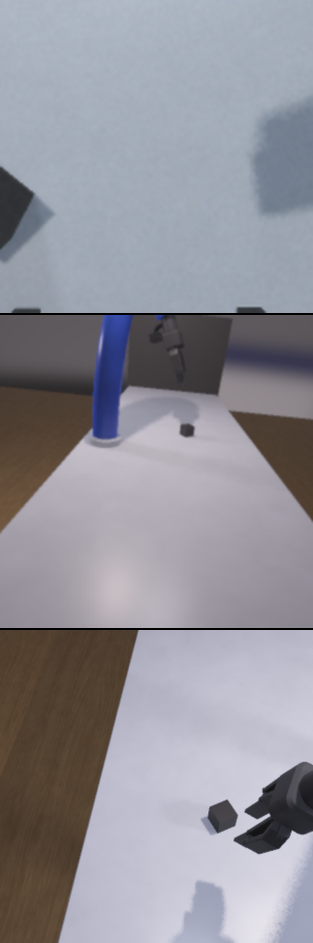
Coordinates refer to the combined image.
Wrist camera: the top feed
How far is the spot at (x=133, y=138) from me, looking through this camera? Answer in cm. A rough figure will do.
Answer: 29
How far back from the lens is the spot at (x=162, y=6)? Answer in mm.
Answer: 268
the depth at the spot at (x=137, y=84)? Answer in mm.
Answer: 283
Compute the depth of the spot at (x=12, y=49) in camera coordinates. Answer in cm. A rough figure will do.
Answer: 28
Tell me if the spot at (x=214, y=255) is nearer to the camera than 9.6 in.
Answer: no
